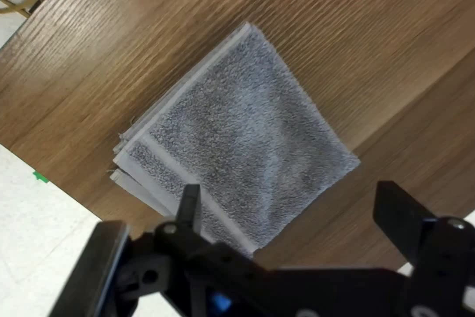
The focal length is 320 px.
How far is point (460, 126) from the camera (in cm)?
33.4
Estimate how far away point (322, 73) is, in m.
0.299
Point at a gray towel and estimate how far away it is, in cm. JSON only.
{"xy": [233, 134], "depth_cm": 28.1}
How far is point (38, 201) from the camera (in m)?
0.990
